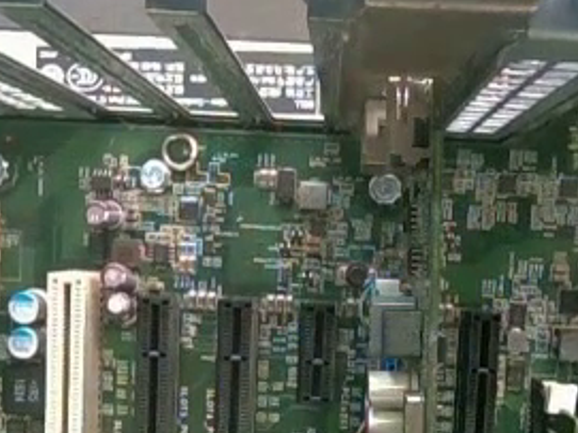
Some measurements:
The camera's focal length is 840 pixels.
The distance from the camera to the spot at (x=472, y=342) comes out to 8 inches.
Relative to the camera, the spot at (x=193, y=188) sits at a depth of 9 inches.
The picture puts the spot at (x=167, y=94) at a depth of 7 inches.
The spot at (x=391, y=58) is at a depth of 5 inches.
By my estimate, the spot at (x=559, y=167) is 8 inches from the camera.
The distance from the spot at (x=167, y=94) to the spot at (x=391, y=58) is 3 inches.
